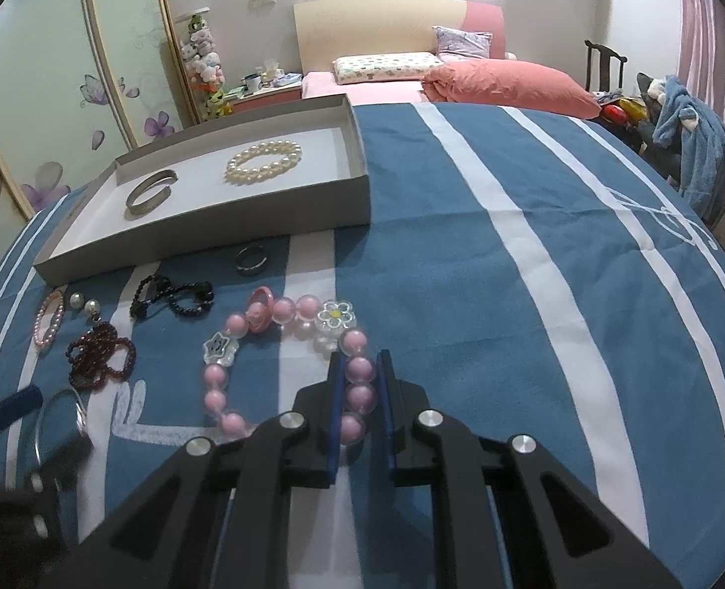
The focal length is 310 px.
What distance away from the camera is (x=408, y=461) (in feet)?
0.211

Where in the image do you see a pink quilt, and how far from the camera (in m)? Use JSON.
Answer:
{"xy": [511, 85], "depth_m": 0.818}

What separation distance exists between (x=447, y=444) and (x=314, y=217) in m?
0.144

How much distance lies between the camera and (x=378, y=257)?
16.7cm

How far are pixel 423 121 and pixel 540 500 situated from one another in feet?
1.125

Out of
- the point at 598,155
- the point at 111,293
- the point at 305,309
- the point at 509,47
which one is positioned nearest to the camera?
the point at 305,309

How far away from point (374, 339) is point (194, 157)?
12.18 inches

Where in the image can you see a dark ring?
[253,260]

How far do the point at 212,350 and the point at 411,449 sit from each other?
106 millimetres

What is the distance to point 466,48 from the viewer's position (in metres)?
1.434

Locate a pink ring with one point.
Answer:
[261,309]

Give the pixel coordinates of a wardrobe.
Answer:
(39, 112)

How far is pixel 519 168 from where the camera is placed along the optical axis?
225mm

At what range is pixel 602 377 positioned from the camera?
4.31 inches

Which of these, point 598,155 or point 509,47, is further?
point 509,47

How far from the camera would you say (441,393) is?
11.8cm

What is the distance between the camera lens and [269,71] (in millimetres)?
1537

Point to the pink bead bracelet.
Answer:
(282, 356)

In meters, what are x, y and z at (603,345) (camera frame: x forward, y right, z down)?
(0.119, 0.124, 0.027)

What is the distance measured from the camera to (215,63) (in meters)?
1.381

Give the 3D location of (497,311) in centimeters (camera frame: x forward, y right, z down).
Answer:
(14.0, 6.6, 0.8)
